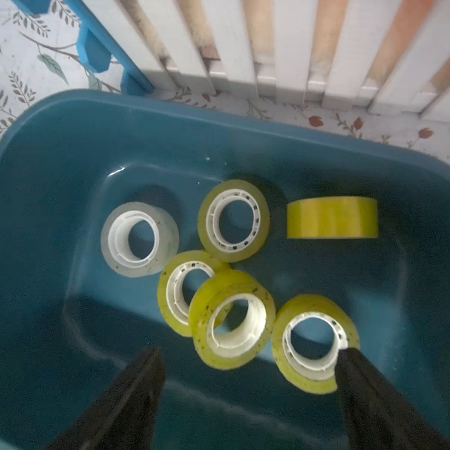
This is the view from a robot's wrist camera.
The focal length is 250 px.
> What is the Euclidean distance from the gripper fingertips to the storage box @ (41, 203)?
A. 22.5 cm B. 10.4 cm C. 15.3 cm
C
